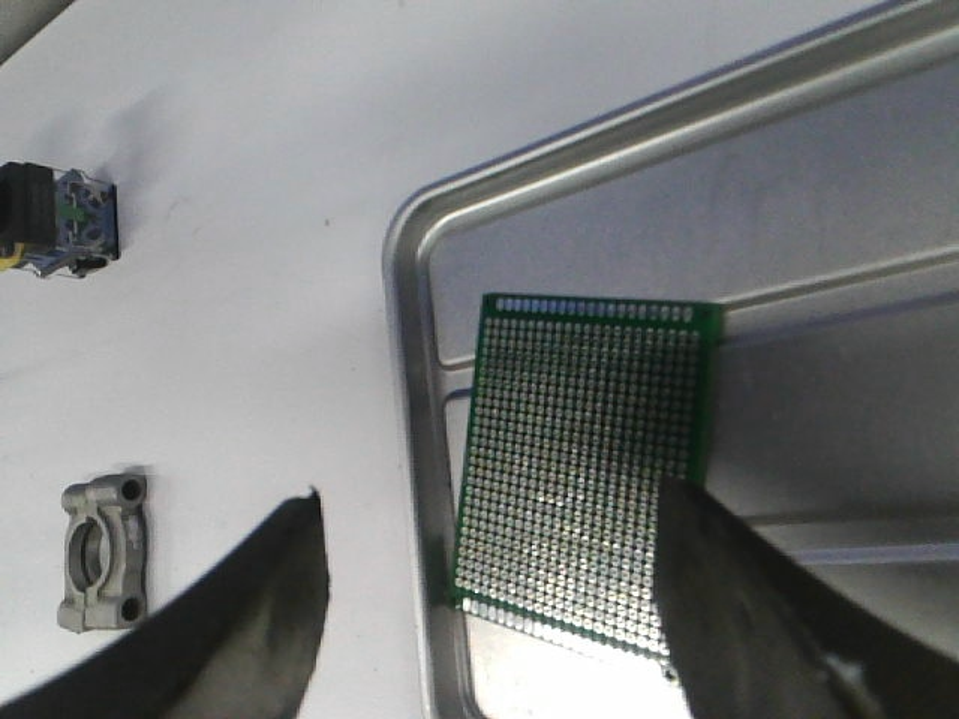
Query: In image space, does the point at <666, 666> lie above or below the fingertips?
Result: below
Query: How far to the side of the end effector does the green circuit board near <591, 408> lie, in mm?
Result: right by 23mm
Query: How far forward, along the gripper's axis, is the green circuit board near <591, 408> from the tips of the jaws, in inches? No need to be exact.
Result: 2in
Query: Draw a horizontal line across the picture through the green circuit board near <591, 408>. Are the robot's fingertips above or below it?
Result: below
